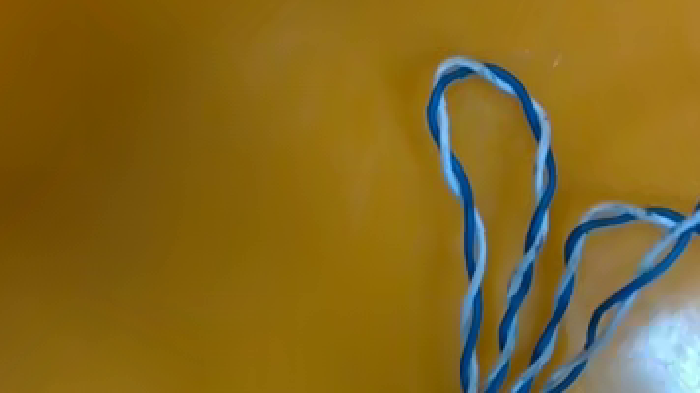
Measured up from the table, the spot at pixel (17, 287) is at 0 mm.
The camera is 99 mm above the table.
